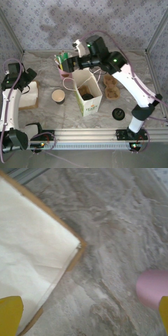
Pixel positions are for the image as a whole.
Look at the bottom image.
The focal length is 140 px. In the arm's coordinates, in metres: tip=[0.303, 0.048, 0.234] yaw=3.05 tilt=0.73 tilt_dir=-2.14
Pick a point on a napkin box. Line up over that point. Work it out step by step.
Napkin box: pixel (17, 248)
Where the gripper would land: (53, 287)
Offset right in the picture ≈ -0.069 m
Offset up in the picture ≈ 0.071 m
Picture right, in the arm's axes = (cos(yaw), sin(yaw)) = (cos(3.05), sin(3.05)) = (-0.996, 0.091)
Picture up, in the arm's axes = (-sin(yaw), cos(yaw)) = (-0.091, -0.996)
Move = offset right * picture right + offset up * picture up = -0.069 * (-0.996, 0.091) + 0.071 * (-0.091, -0.996) = (0.062, -0.077) m
Target = tip + move = (0.303, 0.048) + (0.062, -0.077) = (0.365, -0.029) m
Length of the move = sqrt(0.062^2 + (-0.077)^2) = 0.099 m
Lined up before moving (within 0.02 m)? 0.099 >= 0.02, so no
